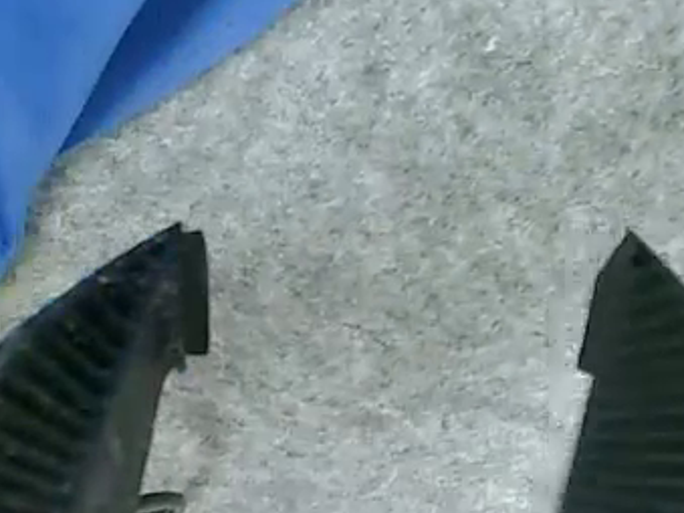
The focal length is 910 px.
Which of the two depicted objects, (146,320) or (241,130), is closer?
(146,320)

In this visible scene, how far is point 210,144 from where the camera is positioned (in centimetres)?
17.2

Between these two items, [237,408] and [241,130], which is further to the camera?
[237,408]

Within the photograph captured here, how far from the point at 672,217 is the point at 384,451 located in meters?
0.085

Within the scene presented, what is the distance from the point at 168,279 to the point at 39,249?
67mm

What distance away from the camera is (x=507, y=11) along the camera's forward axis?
0.169 m

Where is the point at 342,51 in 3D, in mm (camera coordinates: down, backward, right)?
(-38, -167, 0)

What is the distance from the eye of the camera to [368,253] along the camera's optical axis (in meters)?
0.195

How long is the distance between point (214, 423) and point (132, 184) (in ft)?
0.219

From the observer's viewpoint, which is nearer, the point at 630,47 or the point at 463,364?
the point at 630,47

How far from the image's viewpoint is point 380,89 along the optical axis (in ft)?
0.568

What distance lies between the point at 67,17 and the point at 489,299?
11.1cm

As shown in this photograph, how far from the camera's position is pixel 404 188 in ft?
0.615

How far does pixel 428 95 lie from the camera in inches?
6.93

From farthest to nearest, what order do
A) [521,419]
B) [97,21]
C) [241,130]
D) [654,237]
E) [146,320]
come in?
1. [521,419]
2. [654,237]
3. [241,130]
4. [97,21]
5. [146,320]

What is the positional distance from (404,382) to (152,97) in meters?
0.094

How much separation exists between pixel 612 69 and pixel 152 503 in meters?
0.139

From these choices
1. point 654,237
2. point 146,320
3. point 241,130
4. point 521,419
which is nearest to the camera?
point 146,320

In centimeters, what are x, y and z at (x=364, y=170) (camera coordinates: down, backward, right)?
(-1.7, -18.3, 0.4)

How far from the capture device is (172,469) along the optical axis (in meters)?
0.220

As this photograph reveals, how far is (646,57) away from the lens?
0.181 meters

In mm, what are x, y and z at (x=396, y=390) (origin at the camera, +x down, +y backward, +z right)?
(31, -220, 12)

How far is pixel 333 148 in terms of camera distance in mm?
179
